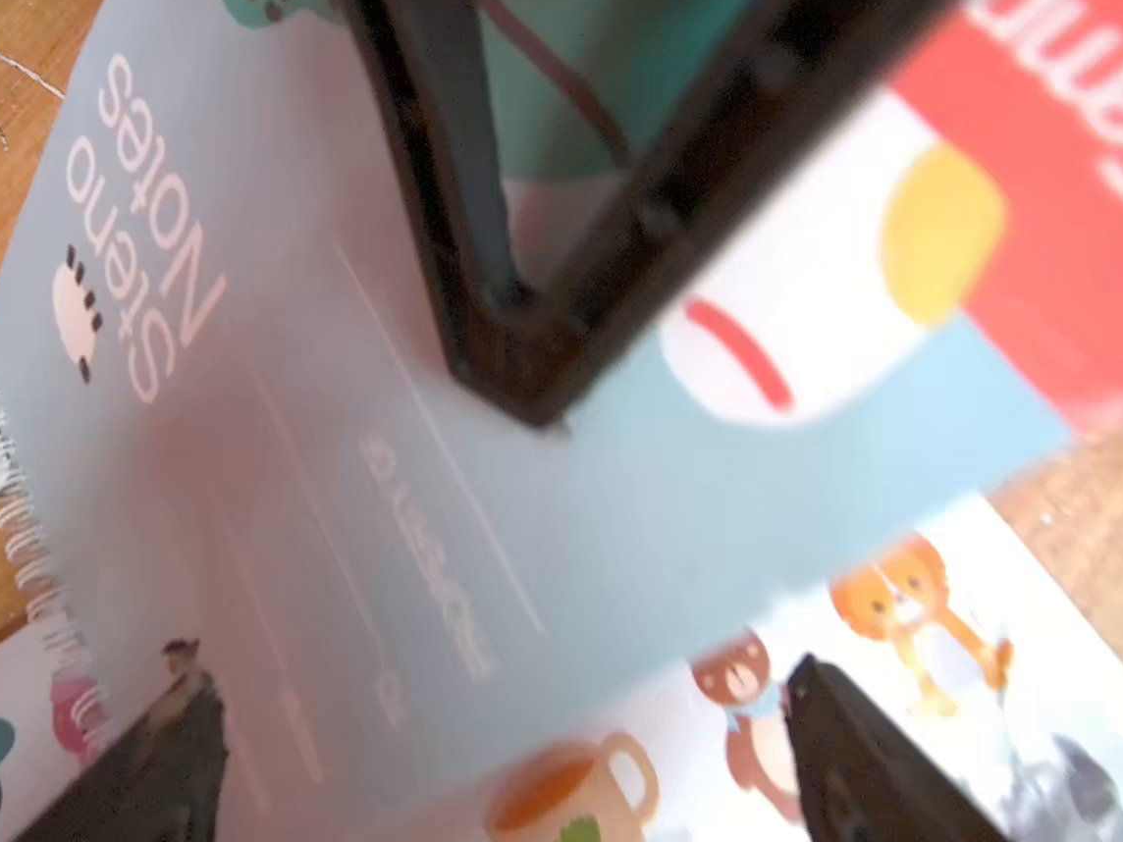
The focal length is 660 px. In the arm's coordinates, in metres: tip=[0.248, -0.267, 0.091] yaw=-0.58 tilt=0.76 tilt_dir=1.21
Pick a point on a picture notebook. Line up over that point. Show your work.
Picture notebook: pixel (961, 677)
Going straight down, the gripper lands at: (537, 631)
Gap right in the image ≈ 0.092 m
Gap up in the image ≈ -0.007 m
Image right, in the arm's axes = (cos(yaw), sin(yaw)) = (cos(-0.58), sin(-0.58)) = (0.836, -0.548)
Image up, in the arm's axes = (-sin(yaw), cos(yaw)) = (0.548, 0.836)
Move = gap right * image right + gap up * image up = 0.092 * (0.836, -0.548) + (-0.007) * (0.548, 0.836) = (0.073, -0.056) m
Goal = tip + move = (0.248, -0.267) + (0.073, -0.056) = (0.321, -0.323) m
Length of the move = sqrt(0.073^2 + (-0.056)^2) = 0.092 m
Lined up to begin with (within 0.02 m)? 0.092 >= 0.02, so no
